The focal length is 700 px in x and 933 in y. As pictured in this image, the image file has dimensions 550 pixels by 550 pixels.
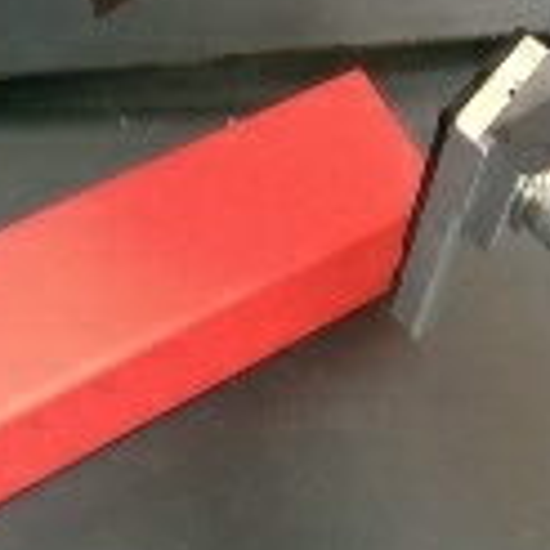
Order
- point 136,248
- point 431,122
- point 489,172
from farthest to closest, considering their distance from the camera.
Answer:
point 431,122 > point 136,248 > point 489,172

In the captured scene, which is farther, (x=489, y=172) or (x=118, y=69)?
(x=118, y=69)

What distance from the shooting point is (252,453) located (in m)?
0.17

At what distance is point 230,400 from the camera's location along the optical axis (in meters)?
0.17

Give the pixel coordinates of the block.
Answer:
(78, 328)

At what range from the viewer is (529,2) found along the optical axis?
225 mm

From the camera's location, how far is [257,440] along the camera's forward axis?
0.17m

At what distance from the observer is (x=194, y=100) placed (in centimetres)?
22.1

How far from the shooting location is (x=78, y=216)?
0.16m

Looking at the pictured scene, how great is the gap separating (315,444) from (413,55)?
113 millimetres

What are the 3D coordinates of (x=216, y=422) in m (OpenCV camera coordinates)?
(-0.014, 0.027, 0.169)

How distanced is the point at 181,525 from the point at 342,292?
5.7 centimetres

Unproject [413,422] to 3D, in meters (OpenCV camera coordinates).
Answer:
(0.033, 0.026, 0.172)

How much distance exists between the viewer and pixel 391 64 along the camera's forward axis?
0.23m

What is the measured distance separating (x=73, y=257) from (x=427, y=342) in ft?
0.29

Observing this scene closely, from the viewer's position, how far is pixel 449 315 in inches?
7.35

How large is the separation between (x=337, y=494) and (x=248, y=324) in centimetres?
3.5

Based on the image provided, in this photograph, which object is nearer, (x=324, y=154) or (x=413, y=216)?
(x=413, y=216)
